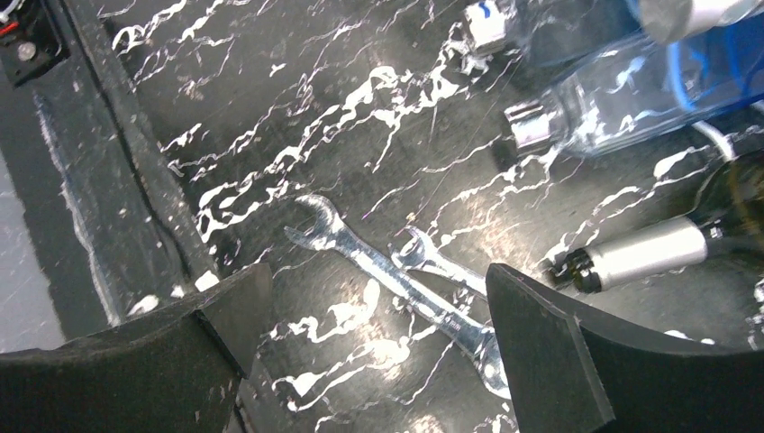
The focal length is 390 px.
1. What's the lateral misalignment of the small labelled bottle at (641, 89) relative to the jaws?
From here, 0.153 m right.
2. In the direction the gripper is pointing, how far off is the small labelled bottle at (641, 89)?
Estimated 0.119 m.
